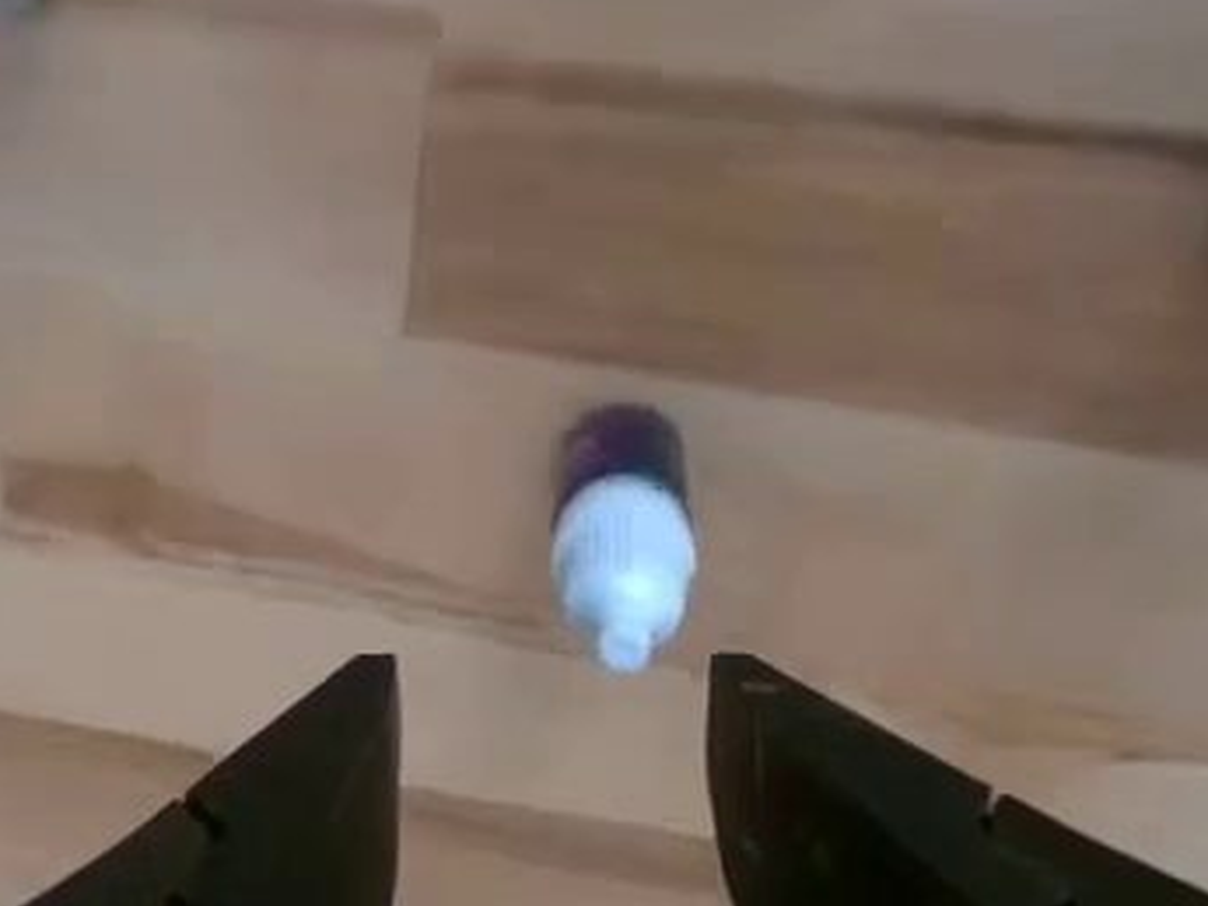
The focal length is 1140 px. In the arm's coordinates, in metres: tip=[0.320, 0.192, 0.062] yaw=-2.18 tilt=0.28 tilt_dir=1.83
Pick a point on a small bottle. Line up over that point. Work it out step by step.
Small bottle: at (621, 512)
Spot straight below the gripper: (588, 481)
Offset right in the picture ~ 0.005 m
Offset up in the picture ~ -0.002 m
Picture right, in the arm's axes = (cos(yaw), sin(yaw)) = (cos(-2.18), sin(-2.18)) = (-0.572, -0.820)
Picture up, in the arm's axes = (-sin(yaw), cos(yaw)) = (0.820, -0.572)
Move = offset right * picture right + offset up * picture up = 0.005 * (-0.572, -0.820) + (-0.002) * (0.820, -0.572) = (-0.004, -0.003) m
Target = tip + move = (0.320, 0.192) + (-0.004, -0.003) = (0.316, 0.189) m
Distance to move = sqrt((-0.004)**2 + (-0.003)**2) = 0.005 m
Lined up already (within 0.02 m)? 0.005 < 0.02, so yes
